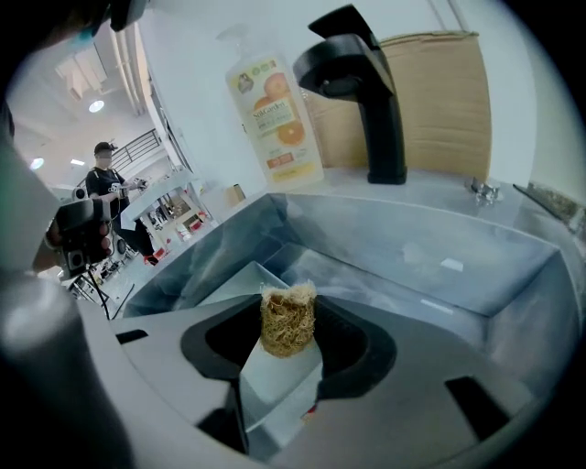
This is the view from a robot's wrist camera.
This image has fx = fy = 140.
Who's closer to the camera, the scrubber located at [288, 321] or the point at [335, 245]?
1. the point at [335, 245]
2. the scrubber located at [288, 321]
2.
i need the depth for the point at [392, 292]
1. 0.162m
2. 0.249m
1.
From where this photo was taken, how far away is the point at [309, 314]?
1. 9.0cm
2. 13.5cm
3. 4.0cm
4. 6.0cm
1.
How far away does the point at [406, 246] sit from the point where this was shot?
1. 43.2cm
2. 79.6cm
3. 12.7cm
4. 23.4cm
3.
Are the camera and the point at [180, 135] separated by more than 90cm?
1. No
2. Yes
2.
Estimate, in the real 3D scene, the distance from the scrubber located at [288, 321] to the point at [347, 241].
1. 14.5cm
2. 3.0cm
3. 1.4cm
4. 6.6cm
1.
